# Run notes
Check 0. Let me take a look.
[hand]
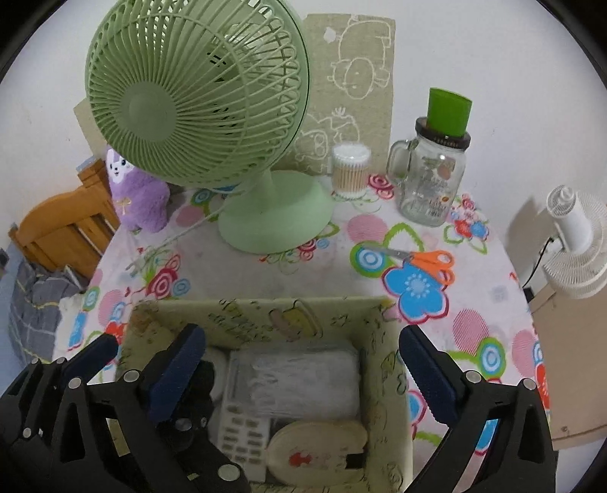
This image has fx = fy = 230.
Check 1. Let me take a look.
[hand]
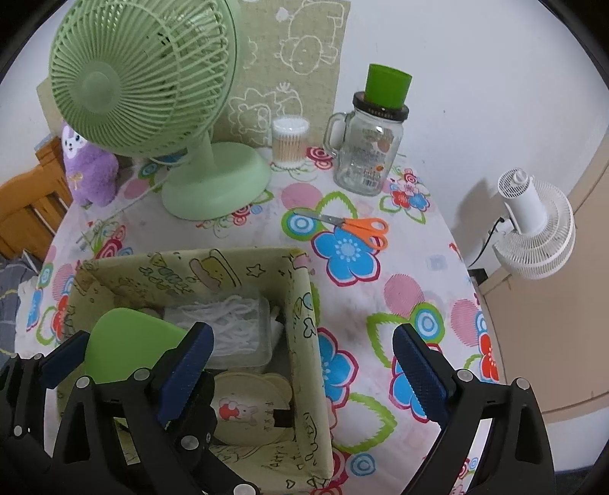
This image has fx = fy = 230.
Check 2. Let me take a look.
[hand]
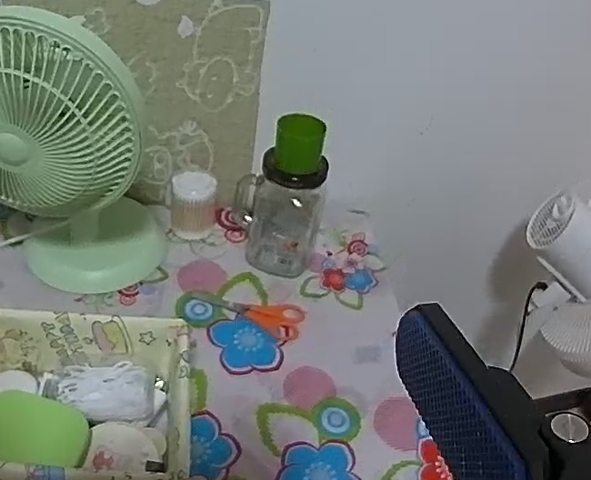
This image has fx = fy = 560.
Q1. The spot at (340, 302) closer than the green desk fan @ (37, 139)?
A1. No

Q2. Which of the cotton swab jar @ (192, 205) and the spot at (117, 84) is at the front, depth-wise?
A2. spot at (117, 84)

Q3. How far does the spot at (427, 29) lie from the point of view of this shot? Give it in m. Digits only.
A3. 0.662

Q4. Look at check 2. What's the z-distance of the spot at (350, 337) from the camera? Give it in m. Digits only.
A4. 0.614

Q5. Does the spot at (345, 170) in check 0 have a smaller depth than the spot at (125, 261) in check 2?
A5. Yes

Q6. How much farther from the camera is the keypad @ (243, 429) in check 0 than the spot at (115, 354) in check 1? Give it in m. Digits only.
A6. 0.048

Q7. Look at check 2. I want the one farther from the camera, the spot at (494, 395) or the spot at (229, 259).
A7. spot at (229, 259)

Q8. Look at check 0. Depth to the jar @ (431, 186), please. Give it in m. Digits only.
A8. 0.250

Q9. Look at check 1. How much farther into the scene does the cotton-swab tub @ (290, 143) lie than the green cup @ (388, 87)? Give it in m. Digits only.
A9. 0.117

